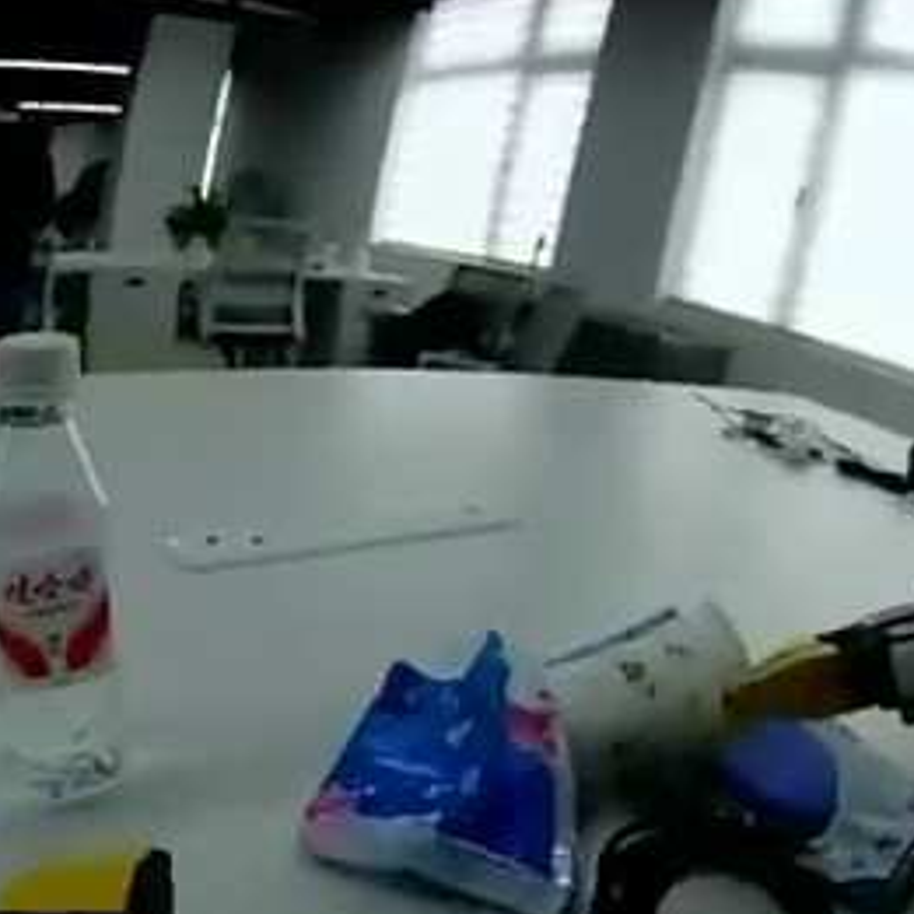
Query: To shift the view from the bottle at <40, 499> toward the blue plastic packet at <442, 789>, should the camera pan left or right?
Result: right
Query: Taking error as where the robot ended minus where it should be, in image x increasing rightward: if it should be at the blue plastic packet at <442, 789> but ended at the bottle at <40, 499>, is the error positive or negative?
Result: negative
